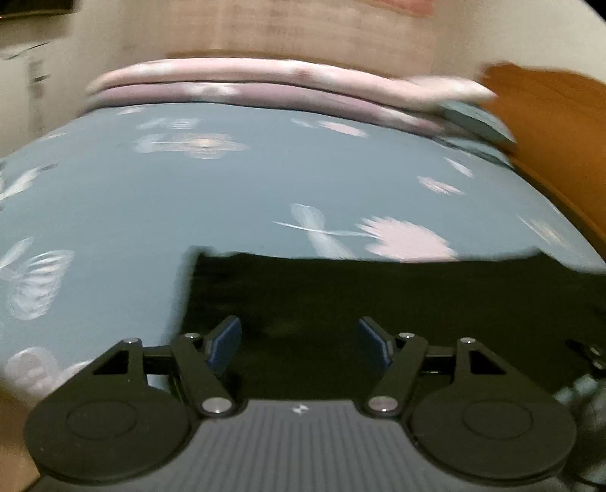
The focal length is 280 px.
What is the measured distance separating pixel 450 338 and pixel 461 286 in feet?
0.280

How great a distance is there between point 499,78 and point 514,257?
1.593m

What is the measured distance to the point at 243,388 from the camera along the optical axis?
180 millimetres

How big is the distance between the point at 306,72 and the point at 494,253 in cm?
96.1

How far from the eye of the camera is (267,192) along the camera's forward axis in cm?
42.2

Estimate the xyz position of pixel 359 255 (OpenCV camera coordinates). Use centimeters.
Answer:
(7.2, 0.1, 33.6)

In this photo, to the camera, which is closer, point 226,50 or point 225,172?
point 225,172

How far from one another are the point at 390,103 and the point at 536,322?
103.2 centimetres

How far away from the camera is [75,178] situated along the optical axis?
395 millimetres

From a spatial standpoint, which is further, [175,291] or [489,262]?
[489,262]

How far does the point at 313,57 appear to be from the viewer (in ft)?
6.603

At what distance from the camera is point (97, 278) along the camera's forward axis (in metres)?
0.243

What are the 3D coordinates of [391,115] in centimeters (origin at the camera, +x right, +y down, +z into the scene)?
(37.9, -57.0, 101.8)

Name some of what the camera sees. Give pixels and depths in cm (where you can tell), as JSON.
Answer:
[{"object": "bed sheet", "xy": [227, 189], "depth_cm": 41.5}, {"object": "pillow", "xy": [477, 119], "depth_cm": 95.1}, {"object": "headboard", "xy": [549, 114]}, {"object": "garment", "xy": [379, 303], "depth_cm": 26.6}]

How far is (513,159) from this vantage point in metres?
1.042

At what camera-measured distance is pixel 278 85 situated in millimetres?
977

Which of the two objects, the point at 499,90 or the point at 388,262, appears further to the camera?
the point at 499,90

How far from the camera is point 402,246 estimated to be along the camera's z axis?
36.8 cm
